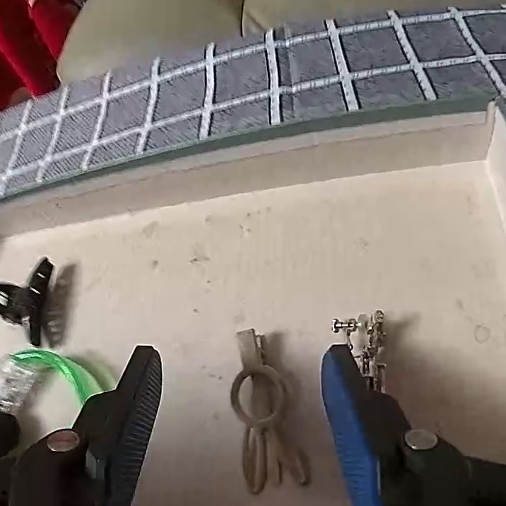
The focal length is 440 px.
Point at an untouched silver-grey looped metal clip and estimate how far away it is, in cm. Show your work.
Location: (262, 403)
Endpoints: (237, 417), (289, 404)
Size in pixels = sqrt((289 - 237)^2 + (417 - 404)^2) = 54 px
True size ≈ 1.8 cm
Depth = focal length * true size / size in pixels = 440 * 1.8 / 54 = 14.7 cm
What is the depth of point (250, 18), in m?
0.435
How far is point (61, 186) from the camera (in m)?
0.192
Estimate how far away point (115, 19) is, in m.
0.476
